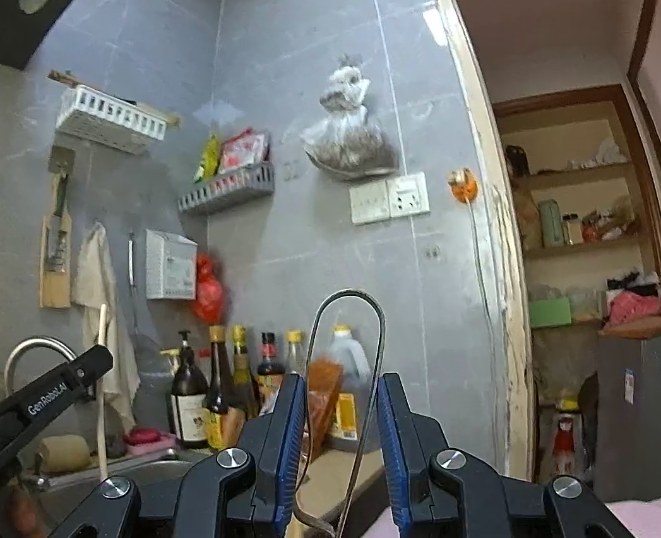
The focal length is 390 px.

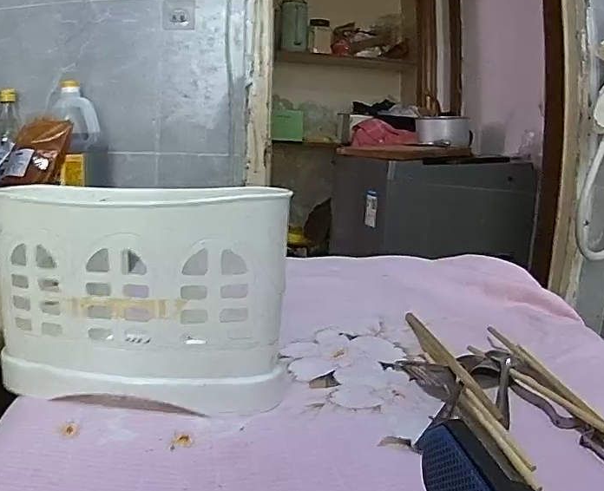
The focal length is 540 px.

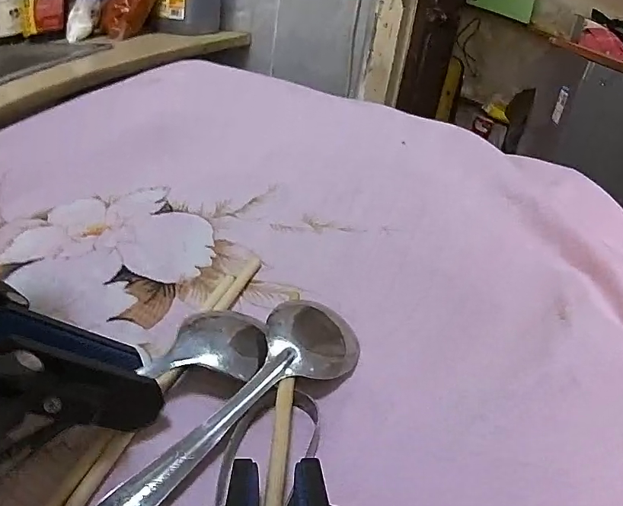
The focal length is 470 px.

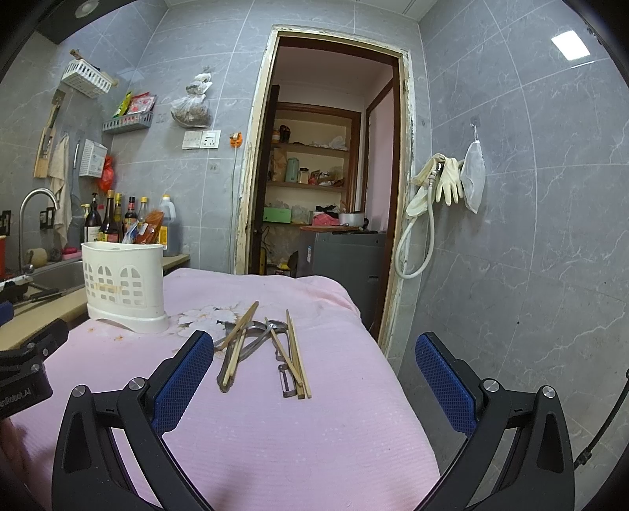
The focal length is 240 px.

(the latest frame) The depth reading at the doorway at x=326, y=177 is 225 cm.
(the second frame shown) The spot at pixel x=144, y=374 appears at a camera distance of 29 cm.
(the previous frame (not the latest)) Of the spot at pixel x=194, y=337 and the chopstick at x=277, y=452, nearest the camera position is the chopstick at x=277, y=452.
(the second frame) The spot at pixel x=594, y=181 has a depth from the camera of 106 cm.
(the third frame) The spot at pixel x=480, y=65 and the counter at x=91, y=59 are 170 cm apart.
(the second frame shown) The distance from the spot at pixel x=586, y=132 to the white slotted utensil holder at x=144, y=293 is 108 cm.
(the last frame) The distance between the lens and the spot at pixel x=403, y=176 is 103 cm.
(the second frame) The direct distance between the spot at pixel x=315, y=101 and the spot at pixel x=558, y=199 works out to 137 cm.
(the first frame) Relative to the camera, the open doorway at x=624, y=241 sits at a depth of 158 cm.
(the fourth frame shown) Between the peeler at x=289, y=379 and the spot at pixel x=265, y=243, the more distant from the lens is the spot at pixel x=265, y=243.
